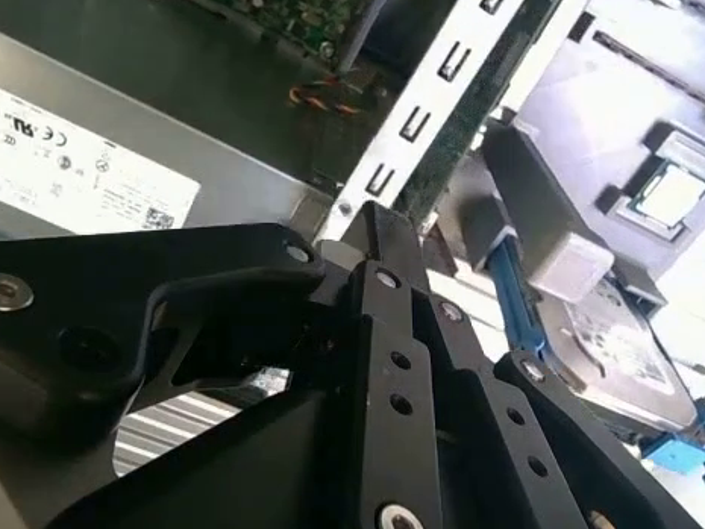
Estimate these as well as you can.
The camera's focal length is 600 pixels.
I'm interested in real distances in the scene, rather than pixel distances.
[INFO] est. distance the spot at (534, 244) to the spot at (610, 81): 14.0 centimetres
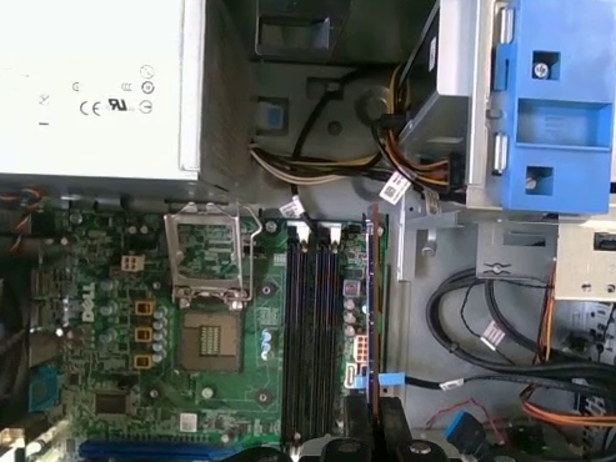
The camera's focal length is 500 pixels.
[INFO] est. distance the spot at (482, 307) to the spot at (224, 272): 18.5 centimetres
